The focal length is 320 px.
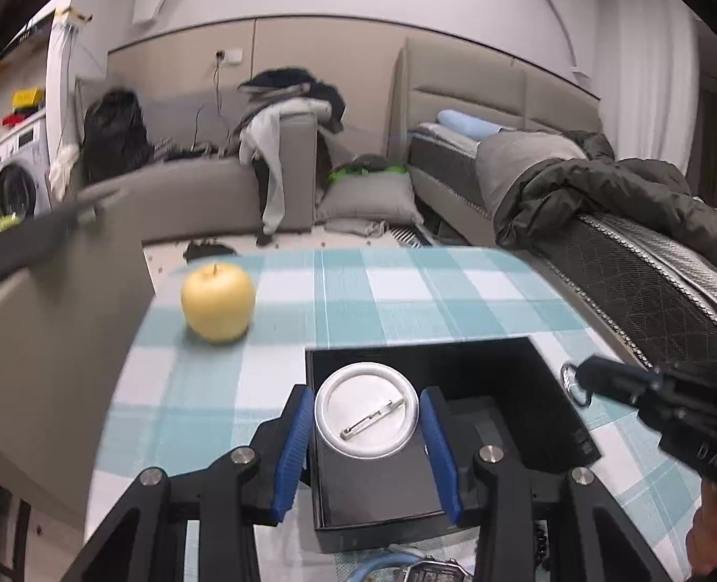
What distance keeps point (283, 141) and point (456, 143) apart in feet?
2.347

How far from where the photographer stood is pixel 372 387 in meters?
0.127

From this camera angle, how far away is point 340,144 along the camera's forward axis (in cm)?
176.2

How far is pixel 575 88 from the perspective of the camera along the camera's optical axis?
5.263 ft

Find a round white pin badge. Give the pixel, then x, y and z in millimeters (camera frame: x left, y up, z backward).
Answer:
(366,417), at (-3, -50, -118)

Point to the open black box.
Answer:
(560,410)

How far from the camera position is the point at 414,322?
347mm

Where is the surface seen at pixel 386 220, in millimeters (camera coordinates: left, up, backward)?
(-126, 319, -1405)

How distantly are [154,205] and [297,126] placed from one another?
682mm

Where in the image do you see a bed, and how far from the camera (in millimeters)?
(622,257), 513 millimeters

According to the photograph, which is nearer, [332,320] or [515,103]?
[332,320]

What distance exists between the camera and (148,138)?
1314 mm

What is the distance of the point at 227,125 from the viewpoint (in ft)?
4.637

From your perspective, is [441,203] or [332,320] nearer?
[332,320]

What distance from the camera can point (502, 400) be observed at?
246 mm

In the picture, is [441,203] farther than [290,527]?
Yes

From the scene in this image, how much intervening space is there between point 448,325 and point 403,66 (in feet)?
5.817

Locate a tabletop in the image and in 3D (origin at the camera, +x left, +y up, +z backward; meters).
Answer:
(417,298), at (-0.073, -0.009, -0.389)

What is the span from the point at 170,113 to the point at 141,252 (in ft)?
4.814

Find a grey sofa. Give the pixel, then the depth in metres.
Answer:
(196, 195), 1.131 metres

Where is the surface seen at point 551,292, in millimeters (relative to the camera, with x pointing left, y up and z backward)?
(-307, 4, -437)

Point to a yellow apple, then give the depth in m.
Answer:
(217, 304), 0.262 m

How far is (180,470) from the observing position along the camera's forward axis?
0.178 m
